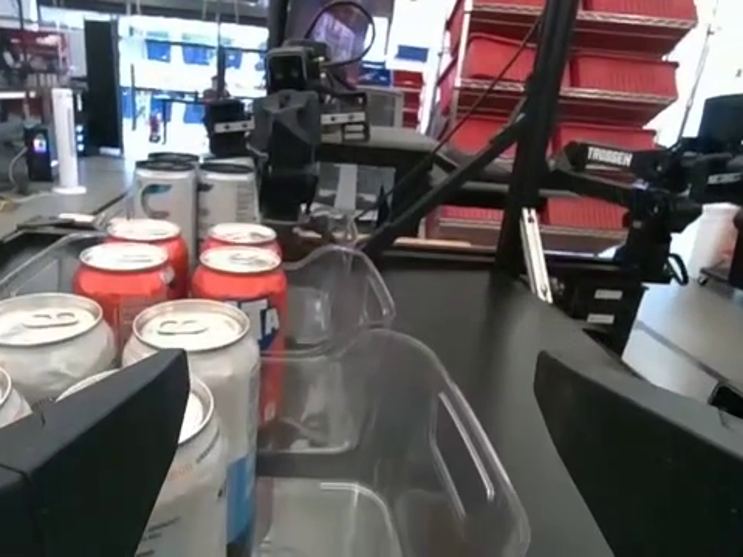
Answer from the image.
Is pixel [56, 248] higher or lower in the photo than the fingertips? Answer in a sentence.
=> In the photo, pixel [56, 248] appears higher than the fingertips.
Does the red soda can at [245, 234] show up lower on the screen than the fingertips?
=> No.
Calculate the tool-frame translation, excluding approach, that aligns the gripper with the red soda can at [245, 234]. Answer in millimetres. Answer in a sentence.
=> You'd move 71 mm to the left and 38 mm down.
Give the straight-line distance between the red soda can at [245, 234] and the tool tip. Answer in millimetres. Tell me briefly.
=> roughly 280 mm
